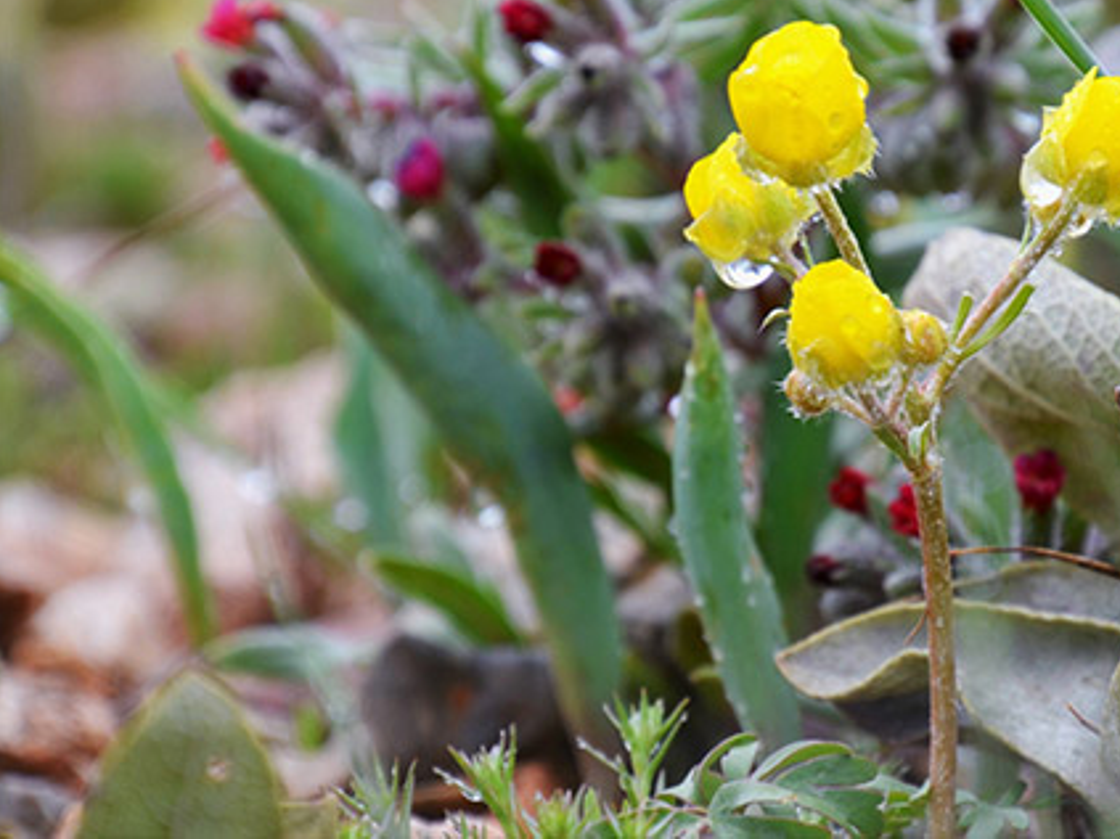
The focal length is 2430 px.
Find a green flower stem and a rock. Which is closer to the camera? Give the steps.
Green flower stem: pixel (999, 297), depth ~ 18.6 cm
Rock: pixel (459, 702), depth ~ 28.2 cm
Depths: 18.6 < 28.2
Answer: green flower stem
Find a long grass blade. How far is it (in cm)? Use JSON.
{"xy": [454, 390], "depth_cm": 25.8}
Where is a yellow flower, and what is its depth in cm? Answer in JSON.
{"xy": [800, 107], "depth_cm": 17.7}
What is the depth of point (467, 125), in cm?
27.1
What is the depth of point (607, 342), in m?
0.262
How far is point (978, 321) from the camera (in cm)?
18.6
